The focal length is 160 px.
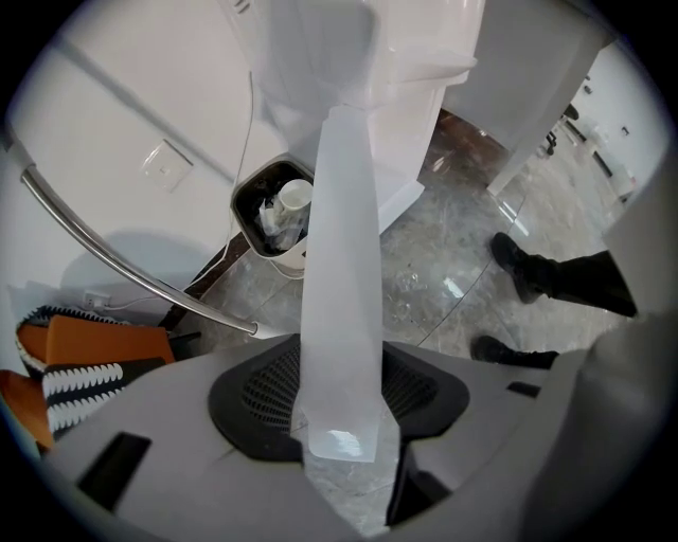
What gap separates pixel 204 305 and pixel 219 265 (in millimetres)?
414

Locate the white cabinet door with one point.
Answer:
(344, 212)

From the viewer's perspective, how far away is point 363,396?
0.256ft

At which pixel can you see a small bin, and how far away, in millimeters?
(272, 217), 351 millimeters

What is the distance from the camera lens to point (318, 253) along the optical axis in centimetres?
9.9

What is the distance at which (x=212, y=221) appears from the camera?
0.36 metres

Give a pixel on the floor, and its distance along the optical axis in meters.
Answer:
[445,265], 0.451 meters

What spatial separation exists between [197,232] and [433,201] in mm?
765

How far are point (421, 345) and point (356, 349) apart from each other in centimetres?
42.4

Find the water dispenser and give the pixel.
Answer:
[355, 47]

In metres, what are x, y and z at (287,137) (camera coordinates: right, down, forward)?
(-0.125, -0.311, 0.306)

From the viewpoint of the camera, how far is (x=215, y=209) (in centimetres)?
34.5

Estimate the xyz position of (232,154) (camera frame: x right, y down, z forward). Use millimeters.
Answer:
(-244, -259, 275)

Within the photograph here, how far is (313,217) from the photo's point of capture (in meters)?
0.10

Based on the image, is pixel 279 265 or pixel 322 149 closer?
pixel 322 149

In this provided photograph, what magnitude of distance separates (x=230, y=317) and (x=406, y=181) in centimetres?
56.5

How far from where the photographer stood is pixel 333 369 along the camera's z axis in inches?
3.23

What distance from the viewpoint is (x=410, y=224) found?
0.50m

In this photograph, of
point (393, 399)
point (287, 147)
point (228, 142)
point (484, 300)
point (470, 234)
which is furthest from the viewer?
point (470, 234)

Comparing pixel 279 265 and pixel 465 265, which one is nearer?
pixel 279 265

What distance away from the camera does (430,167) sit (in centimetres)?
55.0
